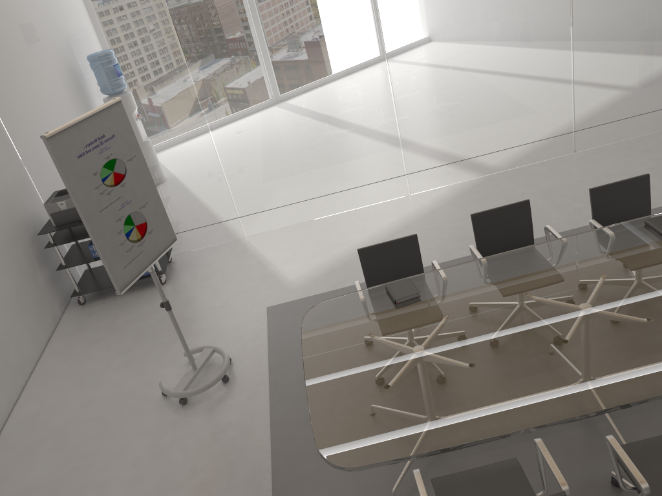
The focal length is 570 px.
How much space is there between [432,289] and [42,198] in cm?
439

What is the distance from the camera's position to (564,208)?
5345mm

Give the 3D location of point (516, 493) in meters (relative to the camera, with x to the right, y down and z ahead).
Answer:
(0.81, 1.07, 2.49)

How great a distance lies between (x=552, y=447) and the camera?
10.3 ft

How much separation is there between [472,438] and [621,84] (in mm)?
5040

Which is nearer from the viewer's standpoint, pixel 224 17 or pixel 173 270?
pixel 224 17

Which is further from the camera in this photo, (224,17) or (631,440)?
(224,17)

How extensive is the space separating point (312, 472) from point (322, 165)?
11.4 feet

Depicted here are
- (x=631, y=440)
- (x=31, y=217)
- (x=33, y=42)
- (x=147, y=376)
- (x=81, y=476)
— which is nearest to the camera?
(x=631, y=440)

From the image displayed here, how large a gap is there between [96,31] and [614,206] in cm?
461

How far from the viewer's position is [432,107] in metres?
5.91

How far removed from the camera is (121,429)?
4.06 meters

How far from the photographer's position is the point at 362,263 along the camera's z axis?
154 inches

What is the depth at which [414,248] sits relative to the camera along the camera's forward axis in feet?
12.9

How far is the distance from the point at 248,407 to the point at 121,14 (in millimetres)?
3688

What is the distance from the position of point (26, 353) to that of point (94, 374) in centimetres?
74

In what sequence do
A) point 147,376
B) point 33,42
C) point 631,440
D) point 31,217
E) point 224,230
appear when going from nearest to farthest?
point 631,440
point 147,376
point 33,42
point 31,217
point 224,230

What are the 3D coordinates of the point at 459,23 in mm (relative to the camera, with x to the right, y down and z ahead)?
(1250, -2178, 5557)

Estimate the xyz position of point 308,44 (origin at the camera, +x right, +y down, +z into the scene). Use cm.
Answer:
(-21, -195, 549)

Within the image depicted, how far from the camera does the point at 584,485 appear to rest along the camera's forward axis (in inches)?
115

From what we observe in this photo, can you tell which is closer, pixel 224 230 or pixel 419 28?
pixel 419 28

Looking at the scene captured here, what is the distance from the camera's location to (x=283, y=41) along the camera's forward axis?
5.45 m

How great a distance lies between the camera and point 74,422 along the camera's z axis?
13.9ft
